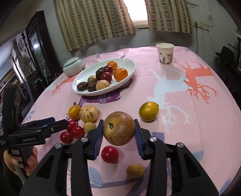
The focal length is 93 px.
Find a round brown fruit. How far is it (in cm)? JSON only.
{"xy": [120, 134], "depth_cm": 9.6}
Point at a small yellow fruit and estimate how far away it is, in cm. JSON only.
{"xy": [135, 170], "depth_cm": 10.4}
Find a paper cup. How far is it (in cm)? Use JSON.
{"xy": [165, 55], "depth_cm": 28.1}
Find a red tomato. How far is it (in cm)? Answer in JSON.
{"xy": [109, 153], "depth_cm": 13.0}
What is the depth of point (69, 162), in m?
0.145
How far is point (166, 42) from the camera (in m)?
0.784
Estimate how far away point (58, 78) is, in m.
0.519
